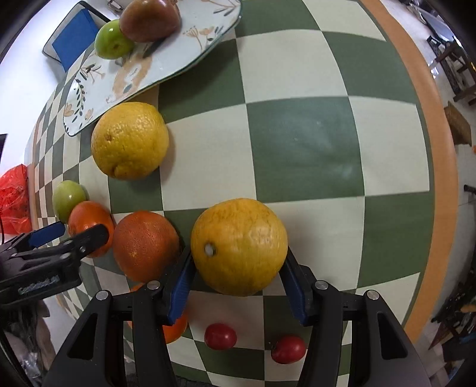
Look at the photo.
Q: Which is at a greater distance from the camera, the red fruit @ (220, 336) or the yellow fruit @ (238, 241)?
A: the red fruit
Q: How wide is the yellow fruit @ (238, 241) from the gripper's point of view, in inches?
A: 2.0 in
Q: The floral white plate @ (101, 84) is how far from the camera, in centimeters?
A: 15.4 cm
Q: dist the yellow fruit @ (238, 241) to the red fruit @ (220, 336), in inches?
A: 4.4 in
